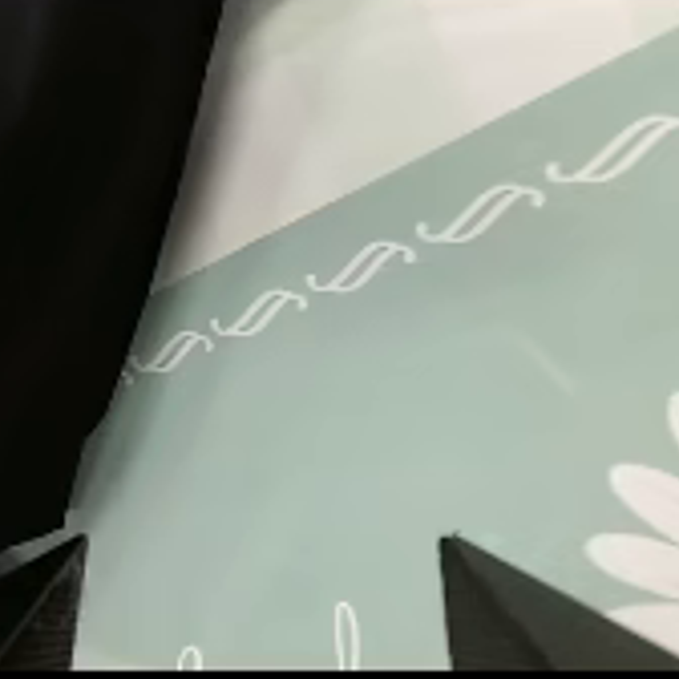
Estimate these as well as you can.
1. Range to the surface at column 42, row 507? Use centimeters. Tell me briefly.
Roughly 30.7 cm from the viewpoint.
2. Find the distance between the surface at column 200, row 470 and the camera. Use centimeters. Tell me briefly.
29.0 cm, roughly.
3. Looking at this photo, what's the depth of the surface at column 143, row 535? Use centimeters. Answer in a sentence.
The depth is 30.7 cm.
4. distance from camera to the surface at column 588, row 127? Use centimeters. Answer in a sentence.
The surface at column 588, row 127 sits about 21.7 cm away.
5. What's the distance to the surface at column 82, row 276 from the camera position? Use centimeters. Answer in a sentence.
Its depth is about 27.7 cm.
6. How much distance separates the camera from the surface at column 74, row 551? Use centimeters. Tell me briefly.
Looks like 17.8 cm.
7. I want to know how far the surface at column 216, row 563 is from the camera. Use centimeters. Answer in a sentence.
The surface at column 216, row 563 sits about 29.4 cm away.
